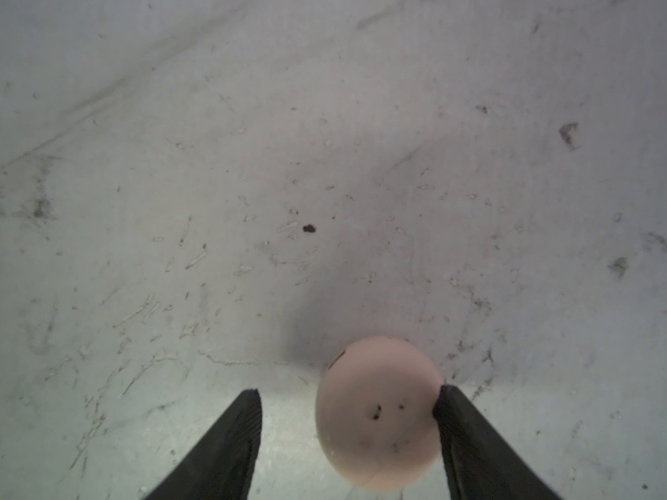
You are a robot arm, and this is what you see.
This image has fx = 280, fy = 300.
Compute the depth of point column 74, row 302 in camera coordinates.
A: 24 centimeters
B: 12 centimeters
B
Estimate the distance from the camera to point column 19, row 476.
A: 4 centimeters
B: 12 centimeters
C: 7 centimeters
B
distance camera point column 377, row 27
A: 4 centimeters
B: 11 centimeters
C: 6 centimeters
B
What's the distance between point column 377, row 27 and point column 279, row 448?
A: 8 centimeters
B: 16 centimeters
B
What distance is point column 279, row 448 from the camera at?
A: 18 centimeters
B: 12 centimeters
B
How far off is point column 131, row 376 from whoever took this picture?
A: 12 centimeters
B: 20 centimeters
A
